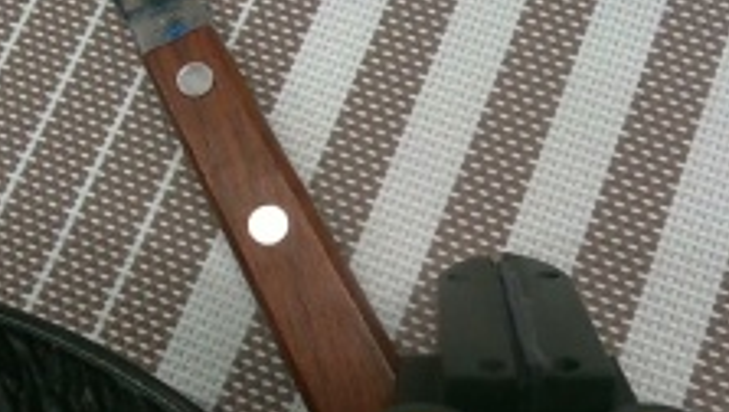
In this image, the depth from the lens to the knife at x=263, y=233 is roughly 4.2 inches.
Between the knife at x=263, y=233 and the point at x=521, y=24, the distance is 2.2 inches.
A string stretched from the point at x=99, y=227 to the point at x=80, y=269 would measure 0.3 inches.
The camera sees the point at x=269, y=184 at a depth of 4.3 inches.
